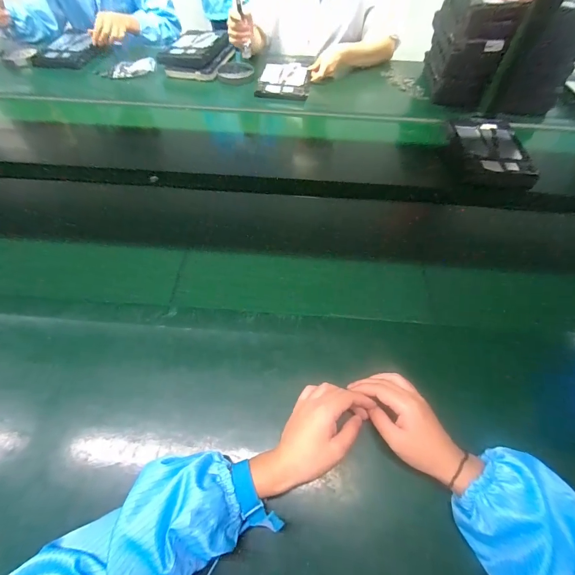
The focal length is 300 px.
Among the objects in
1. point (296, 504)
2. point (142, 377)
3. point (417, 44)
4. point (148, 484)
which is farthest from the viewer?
point (417, 44)

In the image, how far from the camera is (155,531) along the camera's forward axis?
271 millimetres

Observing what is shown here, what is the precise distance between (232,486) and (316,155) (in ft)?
4.31

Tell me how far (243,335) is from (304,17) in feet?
3.69

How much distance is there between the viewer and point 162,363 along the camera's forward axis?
428 mm

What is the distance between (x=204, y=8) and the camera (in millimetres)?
1285

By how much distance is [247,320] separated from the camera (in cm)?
46.8

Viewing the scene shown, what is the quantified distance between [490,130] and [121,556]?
1051 mm

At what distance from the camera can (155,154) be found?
4.429 ft

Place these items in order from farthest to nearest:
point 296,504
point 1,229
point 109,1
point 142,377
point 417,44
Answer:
point 417,44
point 109,1
point 1,229
point 142,377
point 296,504

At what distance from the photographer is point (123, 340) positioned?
44.0 centimetres

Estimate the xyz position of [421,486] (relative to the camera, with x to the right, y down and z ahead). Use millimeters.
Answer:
(159, 236, 356)

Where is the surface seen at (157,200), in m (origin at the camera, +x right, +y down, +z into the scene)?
(-0.365, -0.243, 0.842)

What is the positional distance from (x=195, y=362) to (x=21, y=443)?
9.03 inches

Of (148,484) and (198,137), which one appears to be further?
(198,137)

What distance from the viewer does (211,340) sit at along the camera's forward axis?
45.1 cm

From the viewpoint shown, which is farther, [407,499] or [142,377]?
[142,377]

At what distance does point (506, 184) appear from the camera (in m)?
0.67

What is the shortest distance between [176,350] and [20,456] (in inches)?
8.47

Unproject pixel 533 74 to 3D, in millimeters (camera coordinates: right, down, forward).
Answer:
(609, -528, 745)

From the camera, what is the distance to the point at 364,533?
336mm

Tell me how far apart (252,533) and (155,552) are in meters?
0.11

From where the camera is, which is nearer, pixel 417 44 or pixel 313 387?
pixel 313 387
